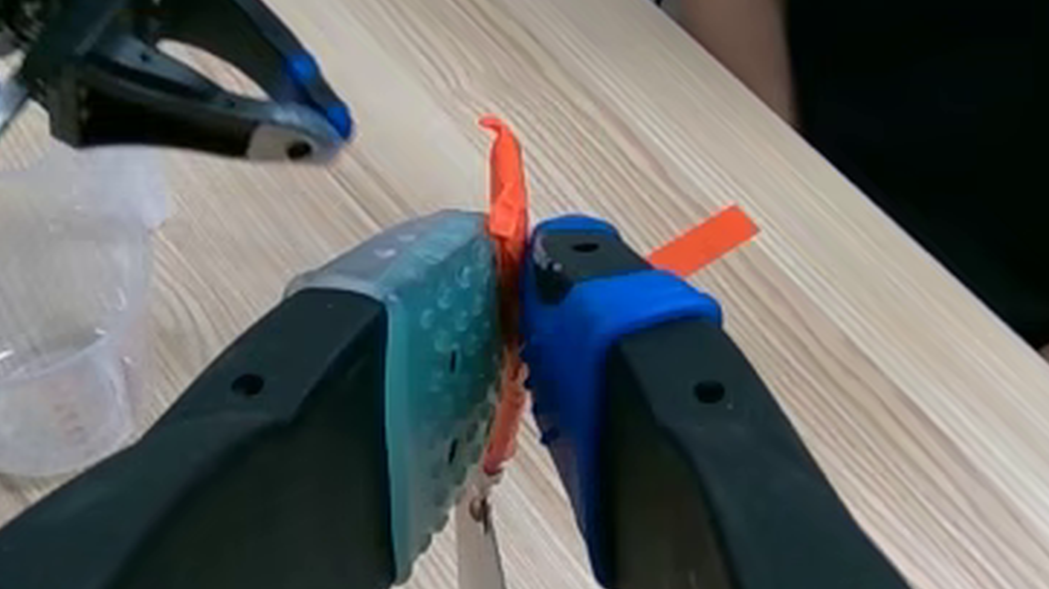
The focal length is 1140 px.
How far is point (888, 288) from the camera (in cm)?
55.7
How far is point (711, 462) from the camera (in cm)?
8.0
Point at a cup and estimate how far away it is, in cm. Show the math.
Pixel: (4, 326)
Edge pixels: (1, 178), (1, 471)
Span in the image = 471 − 178 = 293 px
Physical span ≈ 10.8 cm
Depth = focal length × physical span ÷ span in the image = 1140 × 10.8 ÷ 293 = 42.0 cm
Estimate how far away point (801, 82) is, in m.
0.735
